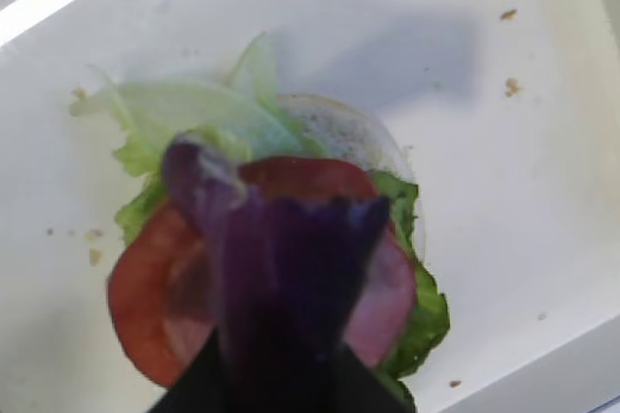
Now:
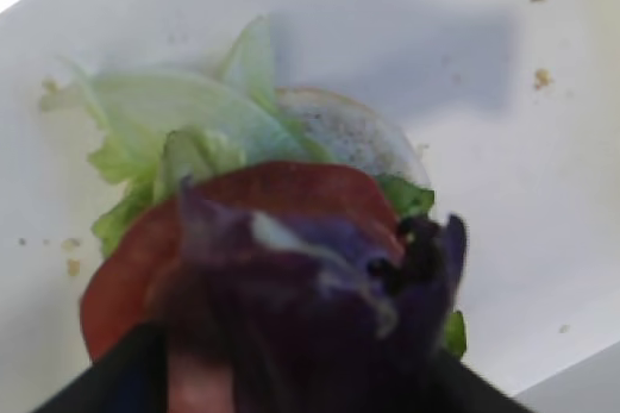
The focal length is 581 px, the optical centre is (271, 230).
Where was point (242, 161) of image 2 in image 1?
[248, 156]
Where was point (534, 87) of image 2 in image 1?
[506, 94]
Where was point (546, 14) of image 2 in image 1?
[514, 31]
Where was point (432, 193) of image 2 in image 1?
[416, 187]
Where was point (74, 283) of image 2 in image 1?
[95, 271]
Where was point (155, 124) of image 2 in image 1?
[172, 124]
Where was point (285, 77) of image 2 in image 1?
[285, 85]
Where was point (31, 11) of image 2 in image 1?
[64, 27]
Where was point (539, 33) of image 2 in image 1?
[509, 48]
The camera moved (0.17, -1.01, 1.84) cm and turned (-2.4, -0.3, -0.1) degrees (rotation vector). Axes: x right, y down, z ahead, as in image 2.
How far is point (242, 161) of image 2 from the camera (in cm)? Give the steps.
Same point in image 1: (248, 156)
Lens distortion: small
Without the rotation = (248, 156) rotated by (2.4, 0.3, 0.1) degrees = (251, 131)
Parallax in y = 131 - 161 = -30 px
Pixels from centre = 131 - 230 = -99 px
Depth = (focal length * move down - pixels from centre * move ahead) / parallax = (581 * (-1.01) - (-99) * 1.84) / (-30) = (-586.81 - (-182.16)) / (-30) = -404.65 / (-30) = 13.5 cm
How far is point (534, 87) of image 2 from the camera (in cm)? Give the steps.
Same point in image 1: (506, 94)
Lens distortion: small
Without the rotation = (506, 94) rotated by (2.4, 0.3, 0.1) degrees = (512, 68)
Parallax in x = 512 - 534 = -22 px
Pixels from centre = 512 - 271 = 241 px
Depth = (focal length * move right - pixels from centre * move ahead) / parallax = (581 * 0.17 - 241 * 1.84) / (-22) = (98.77 - 443.44) / (-22) = -344.67 / (-22) = 15.7 cm
